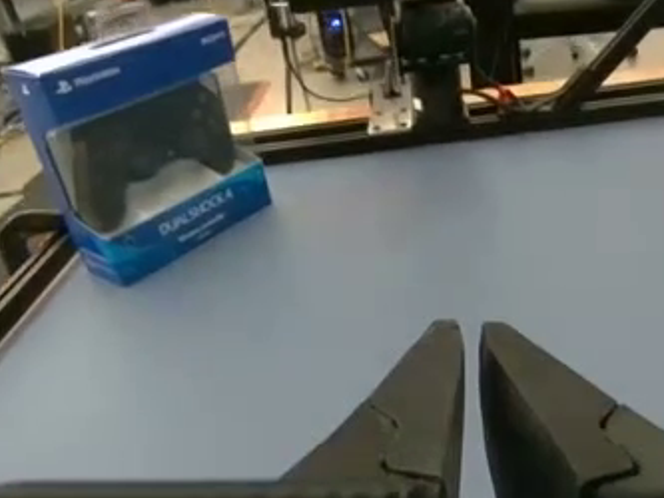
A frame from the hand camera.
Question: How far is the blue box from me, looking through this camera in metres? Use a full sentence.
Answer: From where the picture was taken, the blue box is about 0.603 m away.

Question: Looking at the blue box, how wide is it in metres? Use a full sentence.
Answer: The width of the blue box is 0.172 m.

